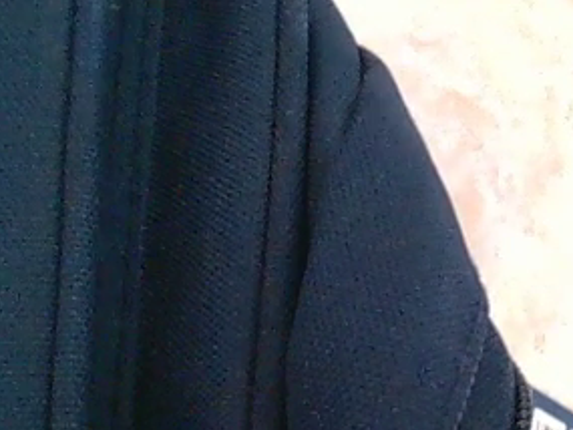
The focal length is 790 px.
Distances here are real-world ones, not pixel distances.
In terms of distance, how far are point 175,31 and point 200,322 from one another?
41 mm

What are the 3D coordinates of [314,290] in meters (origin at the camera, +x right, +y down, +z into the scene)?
(0.003, 0.009, 0.092)

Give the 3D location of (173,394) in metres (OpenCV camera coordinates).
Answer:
(-0.014, 0.022, 0.095)

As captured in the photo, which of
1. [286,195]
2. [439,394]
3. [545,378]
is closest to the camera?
[439,394]

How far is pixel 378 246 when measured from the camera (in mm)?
92

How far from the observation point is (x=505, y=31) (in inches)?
21.44

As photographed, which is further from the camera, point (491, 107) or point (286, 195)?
point (491, 107)

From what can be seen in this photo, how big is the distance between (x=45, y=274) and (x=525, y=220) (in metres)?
0.47

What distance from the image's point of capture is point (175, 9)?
0.11 meters

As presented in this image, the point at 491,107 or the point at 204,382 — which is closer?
the point at 204,382

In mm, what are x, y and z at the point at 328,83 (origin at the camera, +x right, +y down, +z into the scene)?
(6, -17, 107)

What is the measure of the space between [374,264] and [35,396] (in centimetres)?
4.0

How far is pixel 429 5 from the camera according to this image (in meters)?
0.50

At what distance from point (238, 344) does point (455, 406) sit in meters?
0.03

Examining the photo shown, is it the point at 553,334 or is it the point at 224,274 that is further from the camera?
the point at 553,334

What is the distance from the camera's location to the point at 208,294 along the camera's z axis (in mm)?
97

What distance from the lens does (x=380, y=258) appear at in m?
0.09

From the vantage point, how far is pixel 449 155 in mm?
485

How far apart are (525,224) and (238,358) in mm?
456

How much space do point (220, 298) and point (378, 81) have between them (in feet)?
0.12

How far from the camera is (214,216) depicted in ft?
0.33

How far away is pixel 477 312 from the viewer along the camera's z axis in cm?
8.5

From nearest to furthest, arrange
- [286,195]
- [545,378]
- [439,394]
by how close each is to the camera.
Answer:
[439,394] → [286,195] → [545,378]
